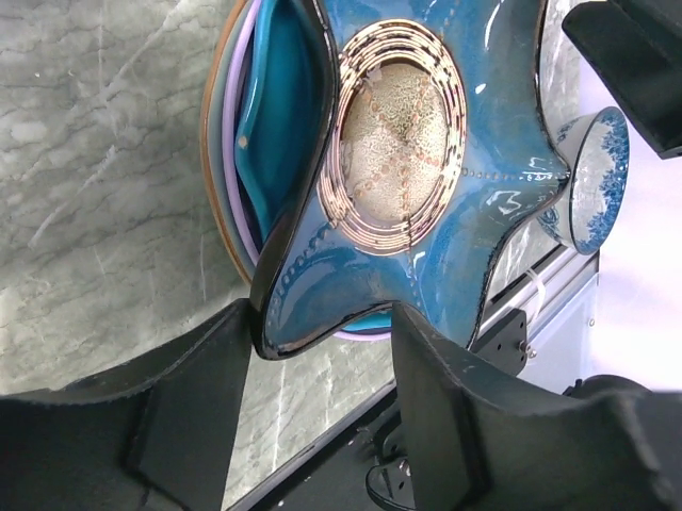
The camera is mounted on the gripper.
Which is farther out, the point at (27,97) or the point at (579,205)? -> The point at (579,205)
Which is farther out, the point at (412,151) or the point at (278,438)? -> The point at (278,438)
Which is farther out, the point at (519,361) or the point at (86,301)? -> The point at (519,361)
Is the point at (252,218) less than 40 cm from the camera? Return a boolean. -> True
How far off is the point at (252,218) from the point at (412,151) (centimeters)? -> Roughly 8.9 cm
